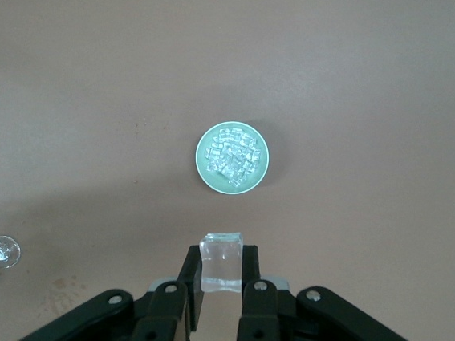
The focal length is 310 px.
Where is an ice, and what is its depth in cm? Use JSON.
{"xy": [221, 249], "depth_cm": 15.6}
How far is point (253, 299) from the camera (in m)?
0.109
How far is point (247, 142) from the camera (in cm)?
59.0
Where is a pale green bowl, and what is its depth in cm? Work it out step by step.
Pixel: (213, 178)
Edges: (232, 121), (232, 194)
Apparent size = 194 - 121 = 73 px
Real size ~ 13.7 cm
Depth = focal length * real size / apparent size = 310 * 13.7 / 73 = 58.2 cm
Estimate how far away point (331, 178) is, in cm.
62.1
